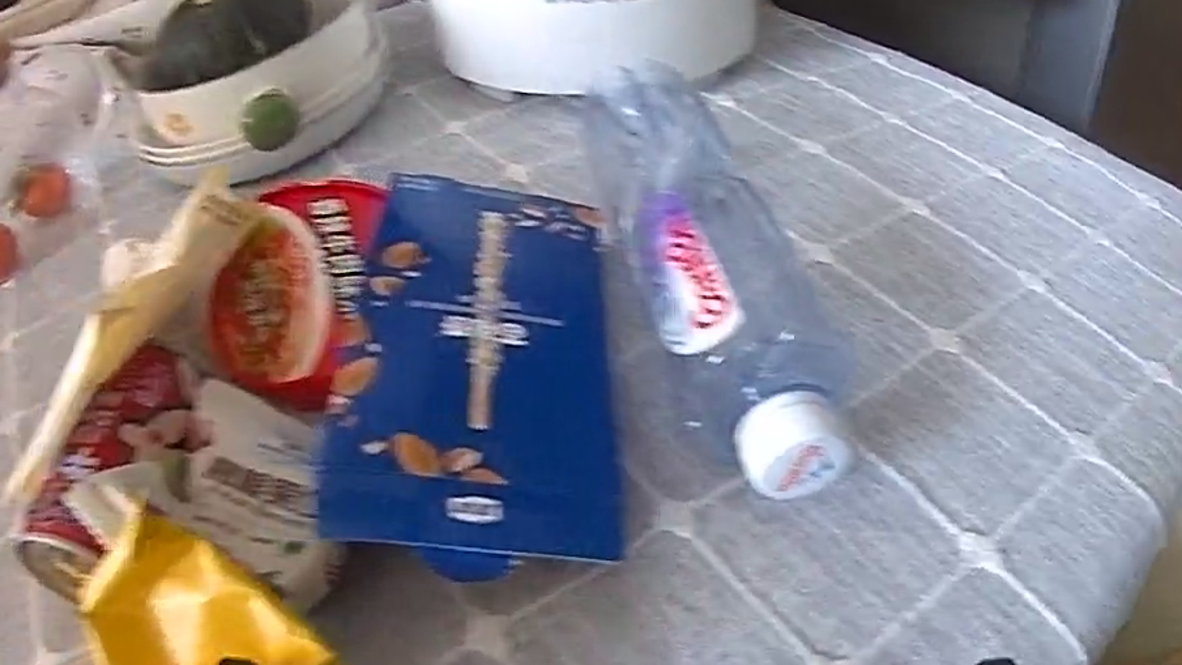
Is the flat blue box at (470, 378) small enough across to fit a 200 mm opening?

yep

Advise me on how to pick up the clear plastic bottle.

Grip it gently around the body or by its white cap, since the thin plastic can crumple easily.

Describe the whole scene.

A table covered with a grey cloth patterned with white lines holds a pile of used-looking packaging, including a flat blue box with nuts pictured on it and a shiny yellow wrapper. A clear plastic bottle with a white cap lies to the right of the box. White containers stand toward the back of the table, and the picture is somewhat blurry.

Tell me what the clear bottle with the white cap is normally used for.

It is normally used for holding a drink or another liquid.

